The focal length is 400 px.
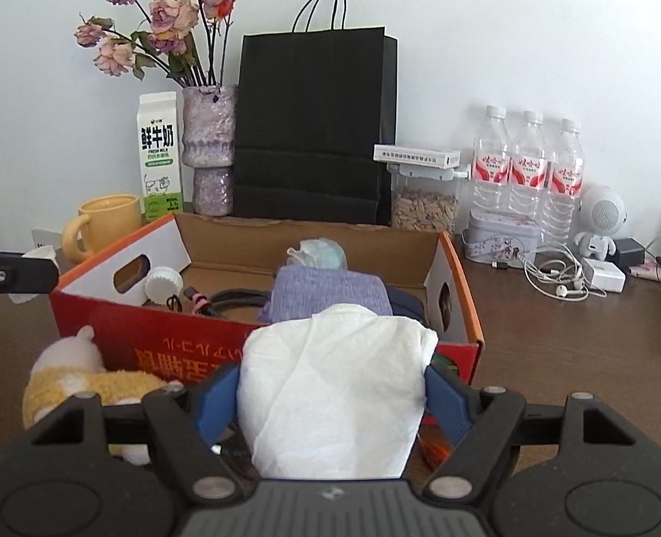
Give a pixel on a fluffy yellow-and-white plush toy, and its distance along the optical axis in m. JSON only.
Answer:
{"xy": [79, 379], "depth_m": 0.201}

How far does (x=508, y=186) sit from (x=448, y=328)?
1.210 ft

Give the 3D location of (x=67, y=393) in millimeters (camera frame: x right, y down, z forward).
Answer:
(-151, 71, 187)

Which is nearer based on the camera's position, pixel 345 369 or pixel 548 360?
pixel 345 369

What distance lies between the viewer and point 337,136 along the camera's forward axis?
1.917ft

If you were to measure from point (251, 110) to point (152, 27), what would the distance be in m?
0.223

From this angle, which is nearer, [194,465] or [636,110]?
[194,465]

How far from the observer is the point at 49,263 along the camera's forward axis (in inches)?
6.03

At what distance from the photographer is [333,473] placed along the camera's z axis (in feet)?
0.358

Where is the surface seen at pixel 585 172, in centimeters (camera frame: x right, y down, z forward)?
(42.7, -16.3, 56.4)

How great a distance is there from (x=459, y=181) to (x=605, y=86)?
33.0 cm

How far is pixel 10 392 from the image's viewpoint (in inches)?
9.69

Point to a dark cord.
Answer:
(231,301)

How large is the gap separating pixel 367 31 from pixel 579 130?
0.361 meters

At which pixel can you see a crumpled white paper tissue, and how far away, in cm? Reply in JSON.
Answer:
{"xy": [334, 393], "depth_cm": 12.6}

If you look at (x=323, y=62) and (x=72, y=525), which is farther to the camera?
(x=323, y=62)

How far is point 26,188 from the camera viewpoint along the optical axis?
1.092 metres

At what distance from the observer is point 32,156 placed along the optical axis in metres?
1.030

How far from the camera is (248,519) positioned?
48 mm

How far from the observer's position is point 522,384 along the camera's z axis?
299mm
